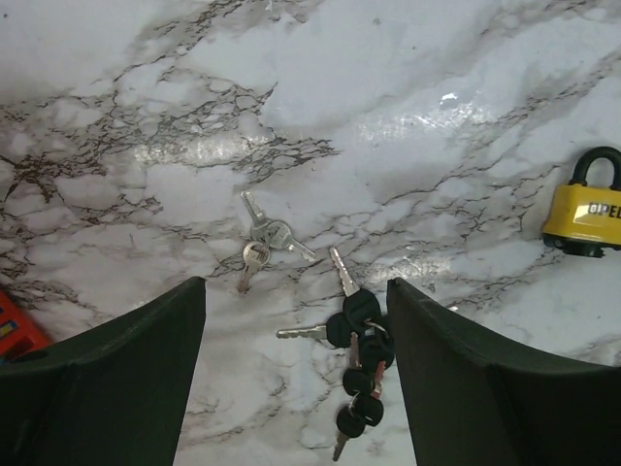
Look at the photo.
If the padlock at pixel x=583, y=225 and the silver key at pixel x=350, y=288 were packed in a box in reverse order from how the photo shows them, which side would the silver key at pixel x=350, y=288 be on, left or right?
right

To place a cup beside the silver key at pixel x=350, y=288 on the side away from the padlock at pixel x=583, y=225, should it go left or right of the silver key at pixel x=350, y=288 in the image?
left

